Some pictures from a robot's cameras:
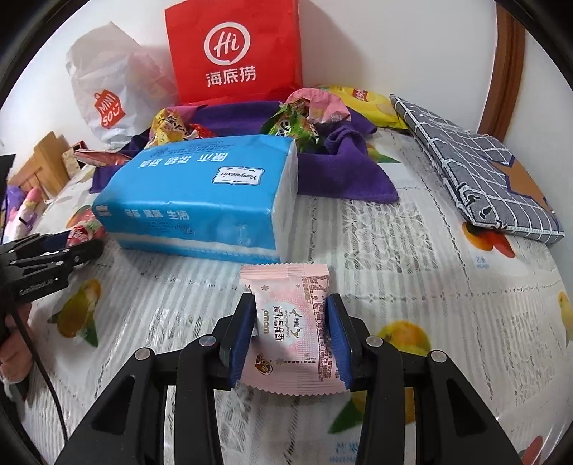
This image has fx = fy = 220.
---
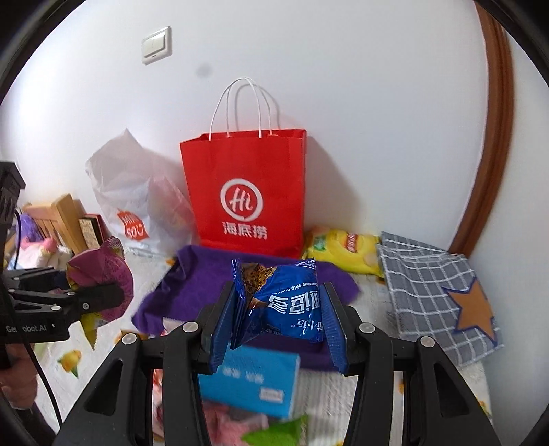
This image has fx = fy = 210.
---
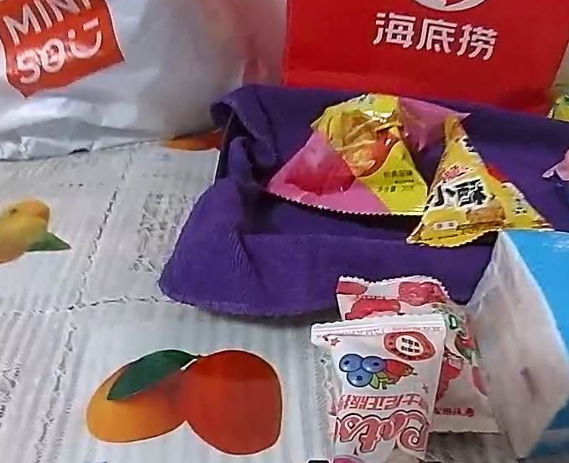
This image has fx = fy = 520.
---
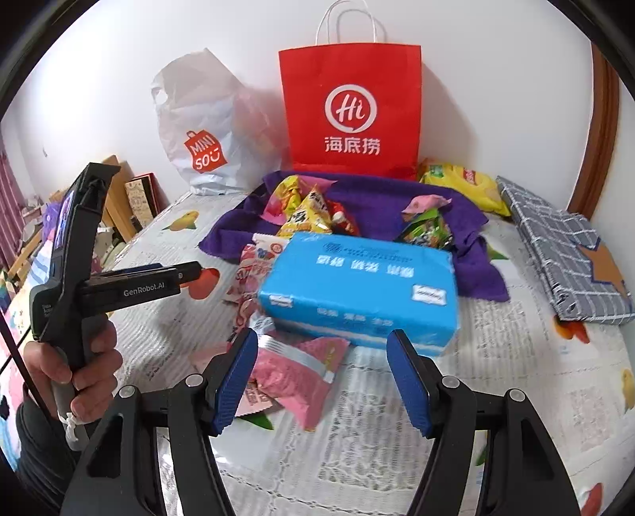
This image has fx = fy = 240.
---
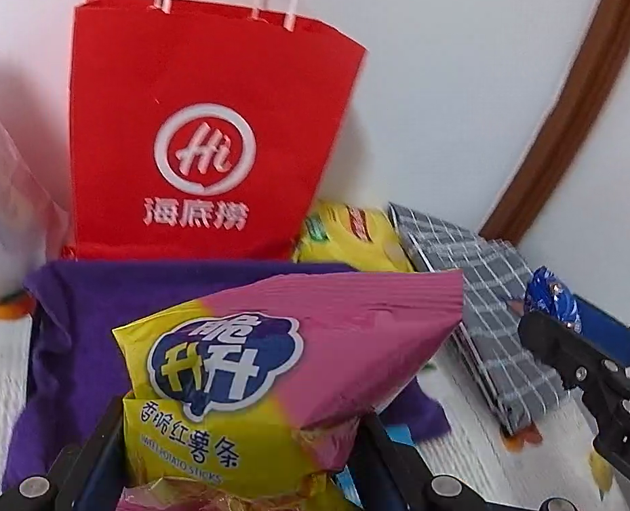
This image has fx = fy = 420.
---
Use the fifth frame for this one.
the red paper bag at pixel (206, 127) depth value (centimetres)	32
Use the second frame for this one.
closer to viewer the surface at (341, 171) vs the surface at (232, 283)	surface at (232, 283)
